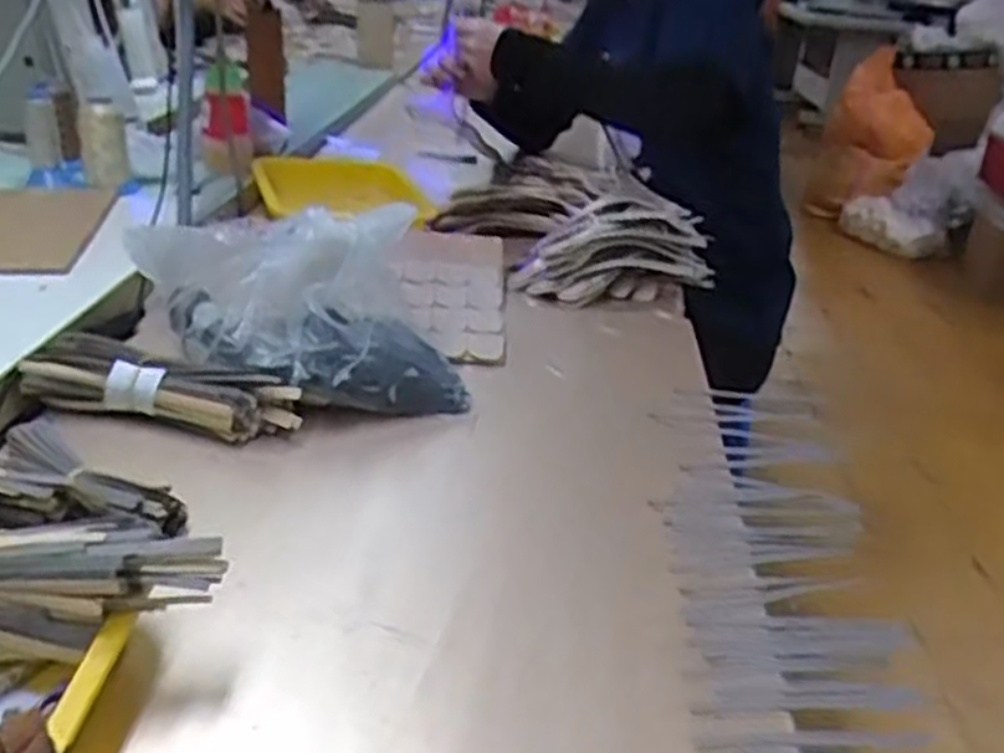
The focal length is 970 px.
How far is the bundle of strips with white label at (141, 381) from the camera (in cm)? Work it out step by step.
Edge pixels: (17, 365), (301, 423)
Actual size ≈ 22.0 cm
Size in the image = √((301 − 17)² + (423 − 365)²) = 290 px
Distance from the camera = focal length × actual size / size in the image = 970 × 22.0 / 290 = 73.6 cm
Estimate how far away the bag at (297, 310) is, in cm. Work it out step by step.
Edge pixels: (124, 238), (412, 220)
Actual size ≈ 23.5 cm
Size in the image = √((412 − 124)² + (238 − 220)²) = 289 px
Distance from the camera = focal length × actual size / size in the image = 970 × 23.5 / 289 = 78.9 cm
